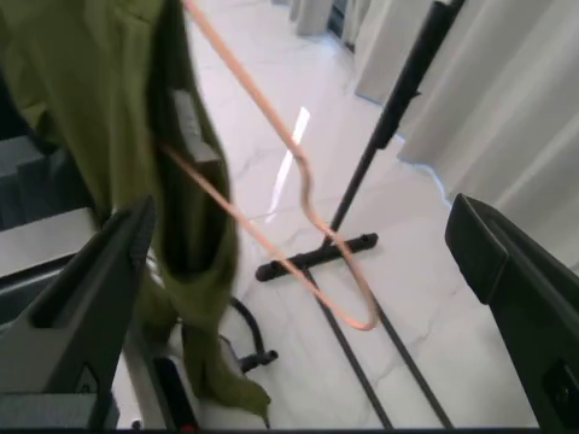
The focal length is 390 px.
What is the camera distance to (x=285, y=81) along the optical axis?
1.69 metres

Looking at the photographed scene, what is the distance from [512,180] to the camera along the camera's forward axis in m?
1.23

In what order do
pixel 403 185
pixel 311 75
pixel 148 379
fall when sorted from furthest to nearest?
pixel 311 75, pixel 403 185, pixel 148 379

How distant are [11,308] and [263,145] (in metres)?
1.15

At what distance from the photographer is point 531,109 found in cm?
110.6

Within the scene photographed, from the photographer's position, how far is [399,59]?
153.6cm

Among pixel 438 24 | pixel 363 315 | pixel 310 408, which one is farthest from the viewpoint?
pixel 363 315

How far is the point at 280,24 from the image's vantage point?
1.96 meters

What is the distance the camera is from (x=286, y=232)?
1.21 meters

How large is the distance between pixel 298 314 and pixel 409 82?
643 mm

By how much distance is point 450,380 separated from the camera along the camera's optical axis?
102.6 centimetres

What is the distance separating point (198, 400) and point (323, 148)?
1.05 metres

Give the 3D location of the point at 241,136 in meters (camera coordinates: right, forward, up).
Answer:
(-0.178, 1.423, 0.296)

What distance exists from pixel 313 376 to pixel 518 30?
1103 millimetres

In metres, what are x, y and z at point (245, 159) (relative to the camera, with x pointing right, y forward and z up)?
(-0.157, 1.360, 0.202)

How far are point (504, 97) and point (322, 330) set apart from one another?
2.897 ft

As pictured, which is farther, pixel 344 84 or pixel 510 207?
pixel 344 84

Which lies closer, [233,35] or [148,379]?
[148,379]

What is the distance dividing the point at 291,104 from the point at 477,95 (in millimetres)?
689

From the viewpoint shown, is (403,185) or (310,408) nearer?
(310,408)

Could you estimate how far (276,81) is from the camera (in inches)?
65.80

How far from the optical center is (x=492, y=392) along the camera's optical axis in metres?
1.03

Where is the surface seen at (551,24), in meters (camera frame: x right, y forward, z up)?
(0.682, 1.022, 0.501)
